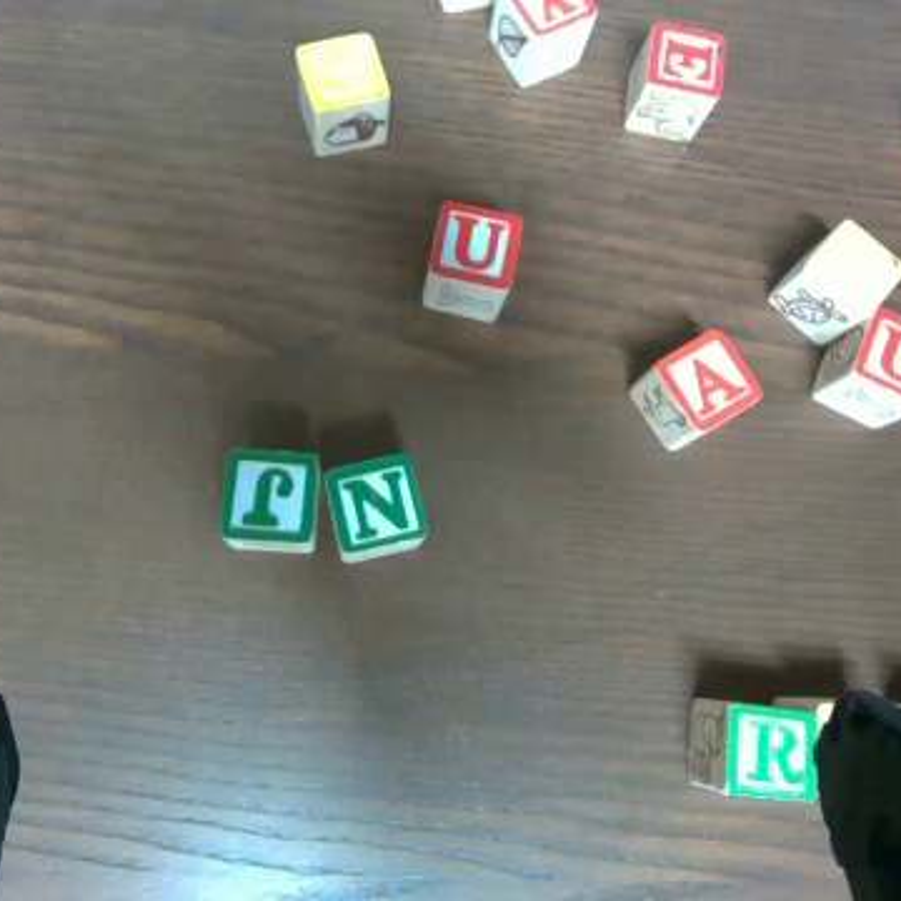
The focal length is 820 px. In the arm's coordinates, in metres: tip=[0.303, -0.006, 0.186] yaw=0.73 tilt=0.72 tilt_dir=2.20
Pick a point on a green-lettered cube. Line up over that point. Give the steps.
Green-lettered cube: at (271, 476)
Spot straight below the gripper: (353, 694)
Offset right in the image ~ -0.029 m
Offset up in the image ~ 0.069 m
Image right, in the arm's axes = (cos(yaw), sin(yaw)) = (cos(0.73), sin(0.73)) = (0.745, 0.667)
Image up, in the arm's axes = (-sin(yaw), cos(yaw)) = (-0.667, 0.745)
Move = offset right * image right + offset up * image up = -0.029 * (0.745, 0.667) + 0.069 * (-0.667, 0.745) = (-0.068, 0.032) m
New position = tip + move = (0.303, -0.006) + (-0.068, 0.032) = (0.235, 0.026) m
Length of the move = sqrt((-0.068)**2 + 0.032**2) = 0.075 m
Lined up already (within 0.02 m)? 0.075 >= 0.02, so no
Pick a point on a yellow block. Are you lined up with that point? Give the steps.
Yellow block: at (339, 63)
Spot straight below the gripper: (353, 694)
Offset right in the image ~ -0.013 m
Offset up in the image ~ 0.227 m
Image right, in the arm's axes = (cos(yaw), sin(yaw)) = (cos(0.73), sin(0.73)) = (0.745, 0.667)
Image up, in the arm's axes = (-sin(yaw), cos(yaw)) = (-0.667, 0.745)
Move = offset right * image right + offset up * image up = -0.013 * (0.745, 0.667) + 0.227 * (-0.667, 0.745) = (-0.161, 0.160) m
New position = tip + move = (0.303, -0.006) + (-0.161, 0.160) = (0.142, 0.154) m
Length of the move = sqrt((-0.161)**2 + 0.160**2) = 0.227 m
Lined up (within 0.02 m)? 0.227 >= 0.02, so no
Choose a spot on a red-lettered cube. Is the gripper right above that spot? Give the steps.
Red-lettered cube: at (694, 391)
Spot straight below the gripper: (353, 694)
Offset right in the image ~ 0.116 m
Offset up in the image ~ 0.104 m
Image right, in the arm's axes = (cos(yaw), sin(yaw)) = (cos(0.73), sin(0.73)) = (0.745, 0.667)
Image up, in the arm's axes = (-sin(yaw), cos(yaw)) = (-0.667, 0.745)
Move = offset right * image right + offset up * image up = 0.116 * (0.745, 0.667) + 0.104 * (-0.667, 0.745) = (0.017, 0.155) m
New position = tip + move = (0.303, -0.006) + (0.017, 0.155) = (0.320, 0.149) m
Length of the move = sqrt(0.017**2 + 0.155**2) = 0.156 m
Lined up (within 0.02 m)? 0.156 >= 0.02, so no
